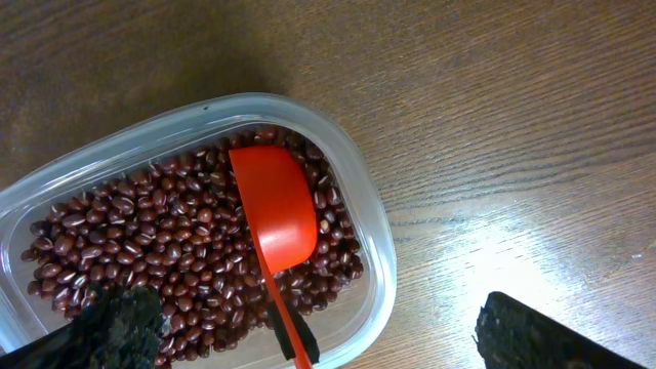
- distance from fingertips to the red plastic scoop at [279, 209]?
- My estimate: 5.5 centimeters.
